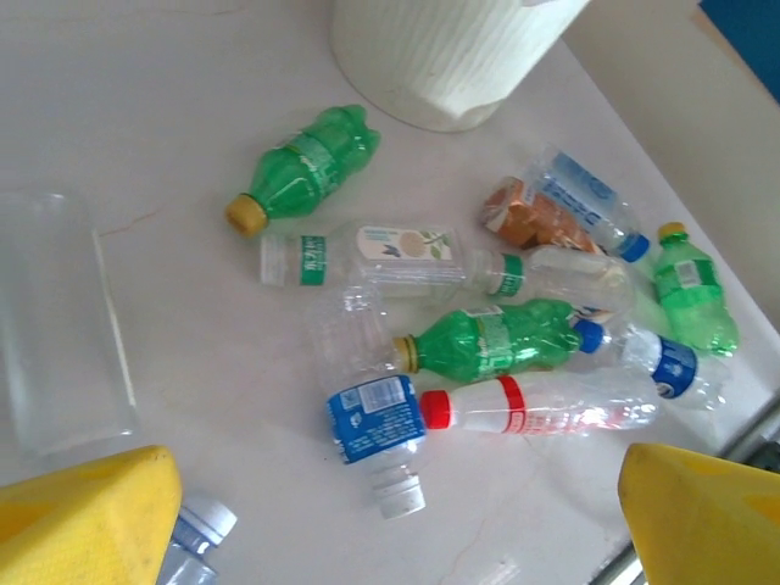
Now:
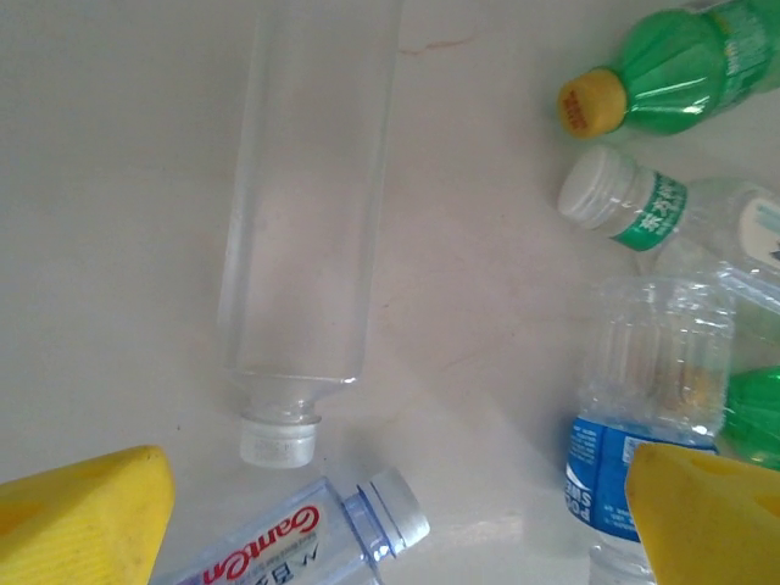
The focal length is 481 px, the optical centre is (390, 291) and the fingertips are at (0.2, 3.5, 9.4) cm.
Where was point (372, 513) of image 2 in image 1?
[187, 524]
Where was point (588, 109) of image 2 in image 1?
[241, 219]
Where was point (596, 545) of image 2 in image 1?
[370, 478]
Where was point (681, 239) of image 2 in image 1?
[334, 266]
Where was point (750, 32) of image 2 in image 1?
[313, 147]
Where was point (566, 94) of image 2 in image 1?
[226, 216]
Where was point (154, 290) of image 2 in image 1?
out of view
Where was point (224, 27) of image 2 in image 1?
out of view
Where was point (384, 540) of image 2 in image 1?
[202, 538]
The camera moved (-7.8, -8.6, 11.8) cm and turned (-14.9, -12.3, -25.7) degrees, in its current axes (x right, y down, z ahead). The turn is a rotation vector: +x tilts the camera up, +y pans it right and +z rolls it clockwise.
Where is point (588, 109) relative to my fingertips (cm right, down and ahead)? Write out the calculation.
In image 1: (241, 219)
Lens distortion: small
Corrected for the turn = (241, 219) rotated by (14.9, 12.3, 25.7) degrees = (414, 52)
Shift in x = 414 - 588 = -174 px
Pixels from centre = 414 - 390 = 24 px
Depth = (focal length × move right - pixels from centre × move ahead) / shift = (481 × (-7.8) - 24 × 11.8) / (-174) = (-3751.8 - 283.2) / (-174) = -4035 / (-174) = 23.2 cm
Right of the camera = (x - centre x) × depth / focal length = (588 - 390) × 23.2 / 481 = 9.6 cm
Down from the camera = (y - centre y) × depth / focal length = (109 - 291) × 23.2 / 481 = -8.8 cm
From the fingertips = (right, down, depth) - fingertips = (9.6, -8.8, 23.2) - (0.2, 3.5, 9.4) = (9.4, -12.3, 13.8) cm
Between the fingers? no
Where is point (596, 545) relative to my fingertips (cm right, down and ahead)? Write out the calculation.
In image 1: (370, 478)
Lens distortion: small
Corrected for the turn = (370, 478) rotated by (14.9, 12.3, 25.7) degrees = (421, 345)
Shift in y = 345 - 545 = -200 px
Pixels from centre = 345 - 291 = 54 px
Depth = (focal length × move down - pixels from centre × move ahead) / shift = (481 × (-8.6) - 54 × 11.8) / (-200) = (-4136.6 - 637.2) / (-200) = -4773.8 / (-200) = 23.9 cm
Right of the camera ≈ 10.4 cm
Down from the camera ≈ 12.8 cm
From the fingertips = (right, down, depth) - fingertips = (10.4, 12.8, 23.9) - (0.2, 3.5, 9.4) = (10.2, 9.3, 14.5) cm
Between the fingers? no
